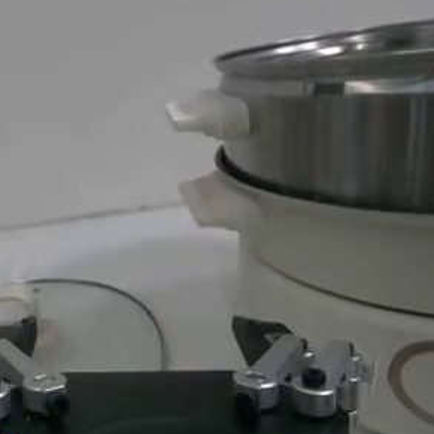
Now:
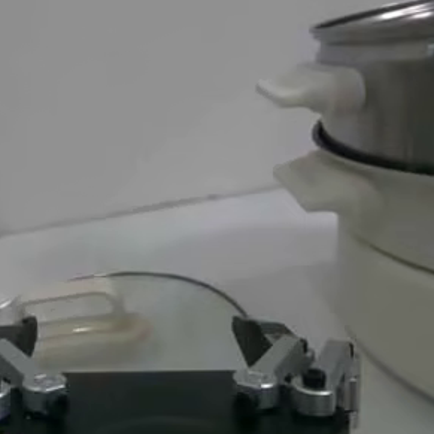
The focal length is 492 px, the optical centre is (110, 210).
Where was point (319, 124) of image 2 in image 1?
[222, 148]
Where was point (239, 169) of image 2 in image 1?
[167, 183]
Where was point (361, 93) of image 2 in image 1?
[246, 122]
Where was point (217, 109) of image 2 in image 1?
[147, 126]
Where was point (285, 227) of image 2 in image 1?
[205, 241]
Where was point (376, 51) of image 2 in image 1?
[261, 86]
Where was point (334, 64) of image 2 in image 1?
[229, 94]
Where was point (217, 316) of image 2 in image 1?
[131, 323]
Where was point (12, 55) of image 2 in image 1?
out of view
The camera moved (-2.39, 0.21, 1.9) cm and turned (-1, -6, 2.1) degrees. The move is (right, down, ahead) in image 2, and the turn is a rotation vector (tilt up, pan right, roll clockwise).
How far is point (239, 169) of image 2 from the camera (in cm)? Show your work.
In image 1: (167, 183)
Lens distortion: small
With the camera's turn undone = (167, 183) rotated by (1, 6, -2.1) degrees = (219, 171)
Shift in x = 219 - 239 = -20 px
Pixels from centre = 219 - 110 = 109 px
Depth = (focal length * move right - pixels from centre * move ahead) / shift = (492 * (-2.39) - 109 * 1.9) / (-20) = (-1175.88 - 207.1) / (-20) = -1382.98 / (-20) = 69.1 cm
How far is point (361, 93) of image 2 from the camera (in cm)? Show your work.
In image 1: (246, 122)
Lens distortion: small
With the camera's turn undone = (246, 122) rotated by (1, 6, -2.1) degrees = (300, 104)
Shift in x = 300 - 361 = -61 px
Pixels from centre = 300 - 110 = 190 px
Depth = (focal length * move right - pixels from centre * move ahead) / shift = (492 * (-2.39) - 190 * 1.9) / (-61) = (-1175.88 - 361) / (-61) = -1536.88 / (-61) = 25.2 cm
